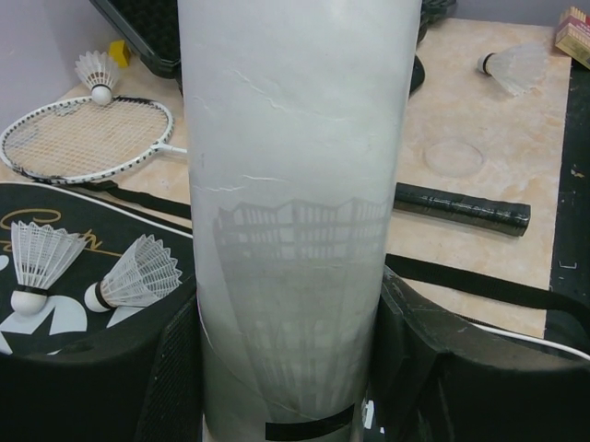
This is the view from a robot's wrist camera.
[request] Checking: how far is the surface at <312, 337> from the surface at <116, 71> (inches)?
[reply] 25.5
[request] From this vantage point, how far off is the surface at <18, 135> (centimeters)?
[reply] 56.2
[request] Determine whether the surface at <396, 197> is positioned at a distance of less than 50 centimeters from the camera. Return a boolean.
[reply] true
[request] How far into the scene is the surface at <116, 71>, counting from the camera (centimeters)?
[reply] 61.4
